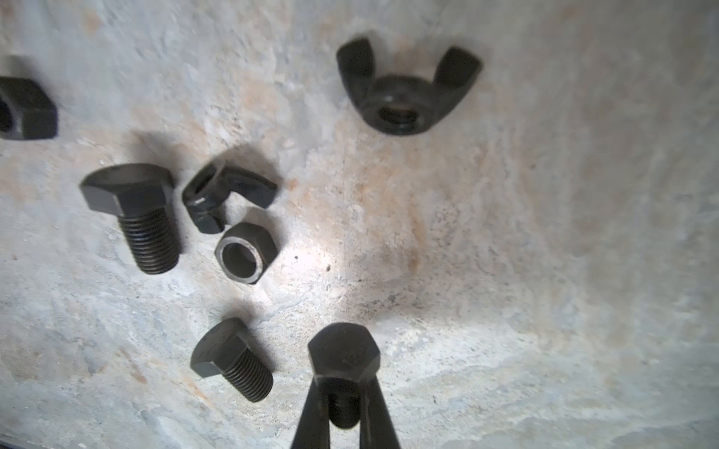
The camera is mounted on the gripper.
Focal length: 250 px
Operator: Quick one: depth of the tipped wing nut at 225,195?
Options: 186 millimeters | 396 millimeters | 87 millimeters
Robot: 87 millimeters
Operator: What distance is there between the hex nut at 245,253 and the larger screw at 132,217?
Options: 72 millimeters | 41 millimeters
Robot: 41 millimeters
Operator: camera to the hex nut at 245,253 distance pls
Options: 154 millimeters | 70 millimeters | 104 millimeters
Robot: 104 millimeters
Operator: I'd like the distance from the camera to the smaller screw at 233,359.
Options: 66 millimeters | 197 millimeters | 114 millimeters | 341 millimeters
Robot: 114 millimeters
